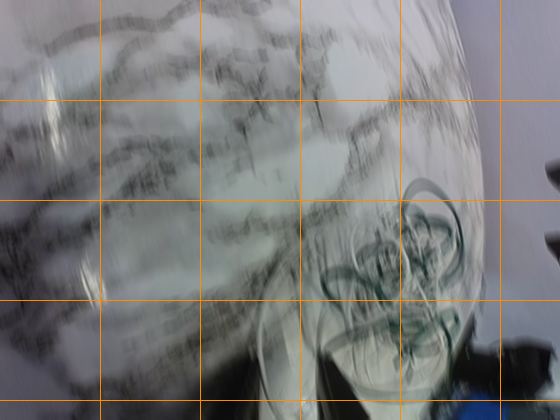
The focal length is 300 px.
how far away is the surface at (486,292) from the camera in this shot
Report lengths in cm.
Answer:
51.0
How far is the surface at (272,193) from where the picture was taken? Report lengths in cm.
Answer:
10.1
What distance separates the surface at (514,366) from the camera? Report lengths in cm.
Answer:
28.6
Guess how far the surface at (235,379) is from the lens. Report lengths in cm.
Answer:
7.5
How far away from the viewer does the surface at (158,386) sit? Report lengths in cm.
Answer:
7.2
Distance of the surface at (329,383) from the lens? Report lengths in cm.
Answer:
7.2
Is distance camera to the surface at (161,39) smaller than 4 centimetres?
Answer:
No
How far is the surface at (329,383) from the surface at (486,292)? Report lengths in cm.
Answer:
61.3
